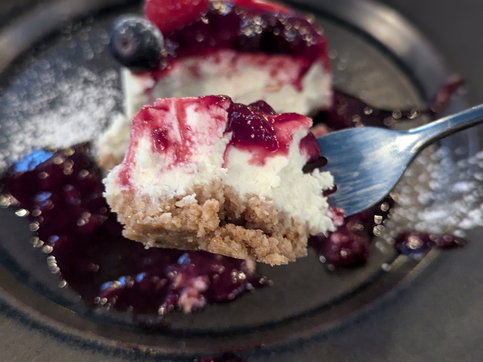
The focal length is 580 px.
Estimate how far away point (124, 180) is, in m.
0.134
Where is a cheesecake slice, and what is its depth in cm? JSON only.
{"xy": [221, 180], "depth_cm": 13.1}
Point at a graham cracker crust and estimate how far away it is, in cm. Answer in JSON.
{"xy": [213, 224], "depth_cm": 12.6}
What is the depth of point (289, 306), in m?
0.144
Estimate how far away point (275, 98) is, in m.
0.178
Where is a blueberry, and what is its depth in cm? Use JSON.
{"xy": [136, 43], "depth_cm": 15.5}
